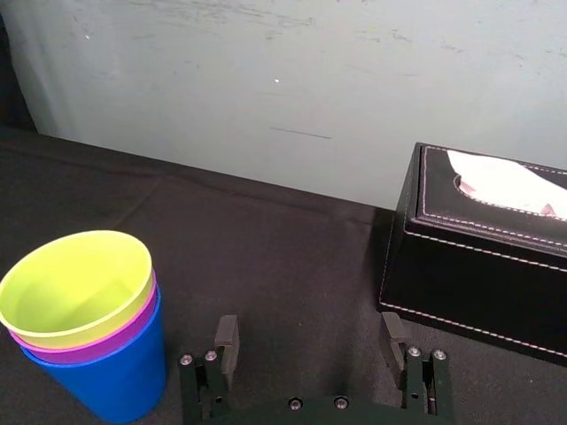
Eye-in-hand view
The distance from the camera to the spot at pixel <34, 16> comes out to 27 in.
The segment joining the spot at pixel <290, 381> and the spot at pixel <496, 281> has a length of 6 in.
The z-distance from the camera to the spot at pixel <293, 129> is 26 in.
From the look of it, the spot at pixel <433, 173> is 11 in from the camera.
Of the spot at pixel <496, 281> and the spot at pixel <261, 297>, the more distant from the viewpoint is the spot at pixel <261, 297>.
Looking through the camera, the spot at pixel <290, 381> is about 9 in away.
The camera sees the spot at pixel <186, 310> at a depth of 11 in.
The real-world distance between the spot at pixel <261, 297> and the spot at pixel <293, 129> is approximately 17 in.
